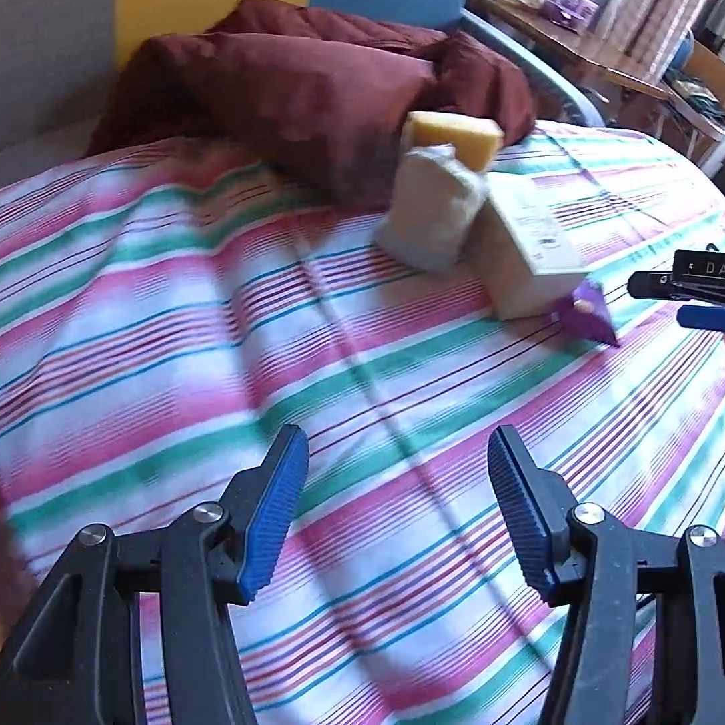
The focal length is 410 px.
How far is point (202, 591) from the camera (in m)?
0.053
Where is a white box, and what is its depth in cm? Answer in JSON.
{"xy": [526, 259], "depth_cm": 23.8}
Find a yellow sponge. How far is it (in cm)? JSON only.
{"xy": [478, 139], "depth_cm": 26.0}
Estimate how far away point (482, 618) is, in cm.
16.1
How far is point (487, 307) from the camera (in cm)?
27.3
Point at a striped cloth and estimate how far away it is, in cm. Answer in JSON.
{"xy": [152, 307], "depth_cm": 20.9}
